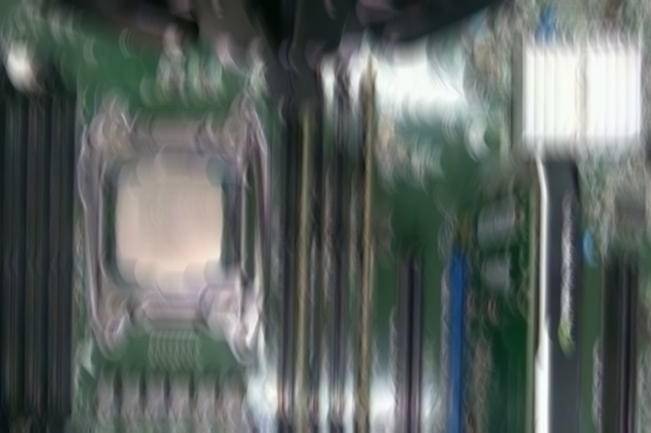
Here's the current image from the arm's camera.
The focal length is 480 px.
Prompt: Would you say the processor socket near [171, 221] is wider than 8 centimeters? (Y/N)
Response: N

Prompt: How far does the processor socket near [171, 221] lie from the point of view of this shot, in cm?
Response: It's 18.8 centimeters away.

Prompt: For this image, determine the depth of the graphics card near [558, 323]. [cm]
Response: It's about 12.0 centimeters away.

